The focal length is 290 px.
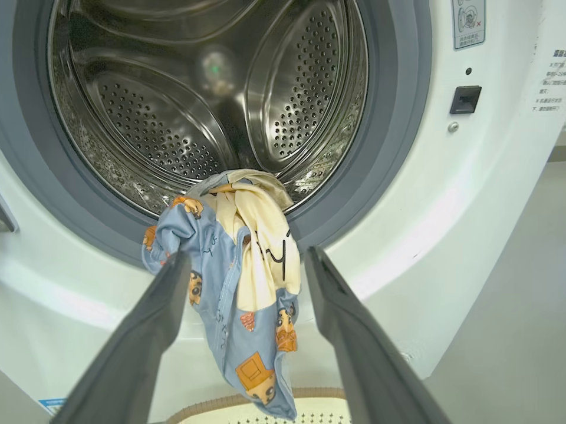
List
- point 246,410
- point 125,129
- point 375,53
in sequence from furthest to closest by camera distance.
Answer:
point 125,129
point 246,410
point 375,53

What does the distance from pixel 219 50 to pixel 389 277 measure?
16.29 inches

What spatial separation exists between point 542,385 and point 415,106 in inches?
20.95

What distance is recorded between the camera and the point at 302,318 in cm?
31.7

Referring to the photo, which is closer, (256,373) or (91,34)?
(256,373)

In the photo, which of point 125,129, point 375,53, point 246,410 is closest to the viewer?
point 375,53

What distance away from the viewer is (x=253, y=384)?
0.250m

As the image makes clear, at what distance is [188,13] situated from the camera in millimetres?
393

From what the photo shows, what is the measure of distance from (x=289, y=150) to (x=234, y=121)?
0.375 ft

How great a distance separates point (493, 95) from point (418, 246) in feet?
0.469

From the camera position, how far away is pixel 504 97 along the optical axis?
0.738 feet

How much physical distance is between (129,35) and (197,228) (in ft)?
1.170

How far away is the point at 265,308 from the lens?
248 millimetres

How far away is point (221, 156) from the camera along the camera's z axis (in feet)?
1.735

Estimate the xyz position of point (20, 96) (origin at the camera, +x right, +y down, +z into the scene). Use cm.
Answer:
(-16.5, -7.3, 15.8)

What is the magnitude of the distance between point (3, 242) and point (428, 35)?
1.163ft

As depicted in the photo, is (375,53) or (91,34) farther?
(91,34)

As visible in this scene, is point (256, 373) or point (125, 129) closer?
point (256, 373)

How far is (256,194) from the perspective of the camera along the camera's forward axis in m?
0.311

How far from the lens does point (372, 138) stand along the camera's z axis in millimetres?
248

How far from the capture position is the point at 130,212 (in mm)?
274

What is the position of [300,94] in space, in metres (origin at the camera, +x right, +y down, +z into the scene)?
(0.029, -0.200, 0.484)

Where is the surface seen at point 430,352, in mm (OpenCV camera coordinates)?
(205, 198, 419)
